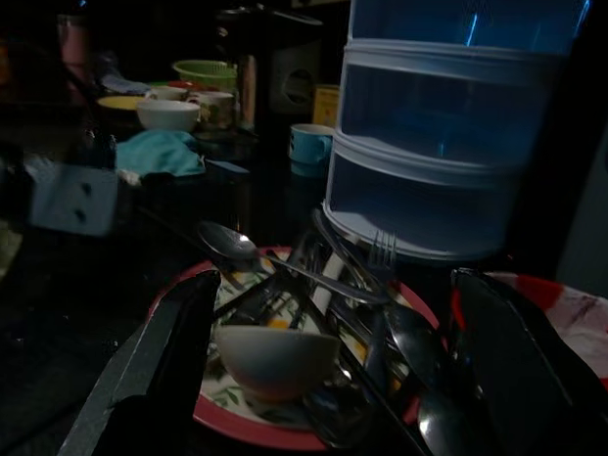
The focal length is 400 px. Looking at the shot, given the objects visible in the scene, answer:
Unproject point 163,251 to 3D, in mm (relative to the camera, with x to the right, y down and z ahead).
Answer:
(-145, 24, 407)

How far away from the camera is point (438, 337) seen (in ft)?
0.86

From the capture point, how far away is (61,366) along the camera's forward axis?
0.860ft

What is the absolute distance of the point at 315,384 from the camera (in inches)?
8.65

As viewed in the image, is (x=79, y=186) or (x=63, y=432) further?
(x=79, y=186)

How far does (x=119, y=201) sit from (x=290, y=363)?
18.9cm

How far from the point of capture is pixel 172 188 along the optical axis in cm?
58.4

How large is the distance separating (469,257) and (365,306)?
0.632ft

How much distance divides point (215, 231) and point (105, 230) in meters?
0.13

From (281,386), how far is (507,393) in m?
0.14

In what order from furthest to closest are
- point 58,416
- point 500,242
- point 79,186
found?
point 500,242
point 79,186
point 58,416

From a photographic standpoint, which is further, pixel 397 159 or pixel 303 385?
pixel 397 159

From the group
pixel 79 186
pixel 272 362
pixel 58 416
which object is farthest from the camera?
pixel 79 186

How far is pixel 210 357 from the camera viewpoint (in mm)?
264

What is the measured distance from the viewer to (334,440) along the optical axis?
0.679 feet

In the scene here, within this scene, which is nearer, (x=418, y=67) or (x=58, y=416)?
(x=58, y=416)

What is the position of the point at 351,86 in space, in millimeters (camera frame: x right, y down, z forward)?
(59, -173, 477)

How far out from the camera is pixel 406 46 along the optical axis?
0.38 meters

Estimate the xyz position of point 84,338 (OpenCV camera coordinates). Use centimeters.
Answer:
(-15.9, 8.0, 28.7)

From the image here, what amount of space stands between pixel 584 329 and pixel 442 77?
24.3cm

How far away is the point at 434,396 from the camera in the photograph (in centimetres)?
22.9

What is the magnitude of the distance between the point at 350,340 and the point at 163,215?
0.30 m

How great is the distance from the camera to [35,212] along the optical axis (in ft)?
0.97
